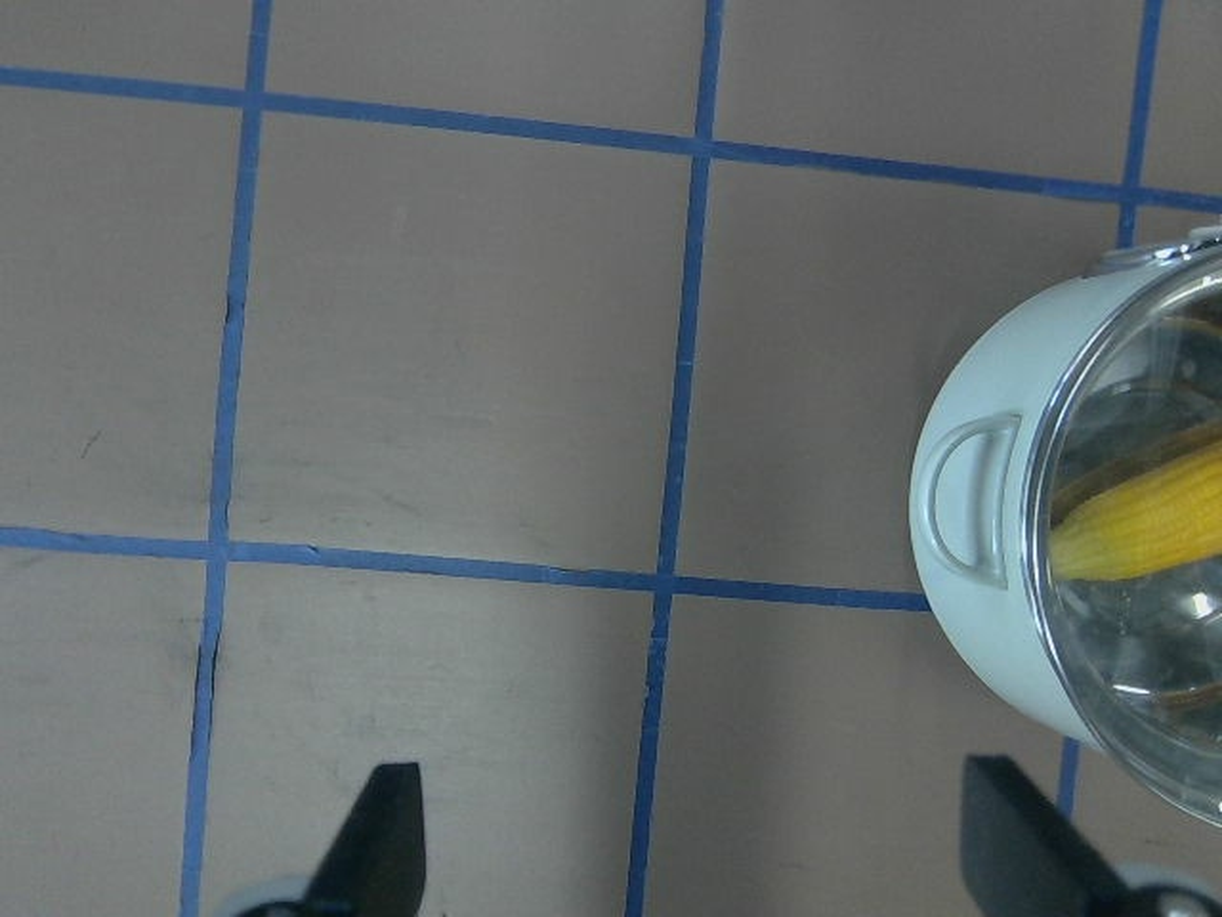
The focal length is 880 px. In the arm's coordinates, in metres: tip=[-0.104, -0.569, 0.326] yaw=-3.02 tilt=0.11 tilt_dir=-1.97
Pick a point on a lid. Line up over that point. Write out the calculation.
Lid: pixel (1121, 530)
Going straight down, the gripper lands at: (608, 559)
Gap right in the picture ≈ 0.235 m
Gap up in the picture ≈ 0.020 m
Picture right, in the arm's axes = (cos(yaw), sin(yaw)) = (cos(-3.02), sin(-3.02)) = (-0.993, -0.121)
Picture up, in the arm's axes = (-sin(yaw), cos(yaw)) = (0.121, -0.993)
Move = gap right · picture right + gap up · picture up = 0.235 · (-0.993, -0.121) + 0.020 · (0.121, -0.993) = (-0.231, -0.048) m
Goal = tip + move = (-0.104, -0.569) + (-0.231, -0.048) = (-0.335, -0.617) m
Length of the move = √((-0.231)² + (-0.048)²) = 0.236 m
Lined up before moving (within 0.02 m)? 0.236 ≥ 0.02, so no
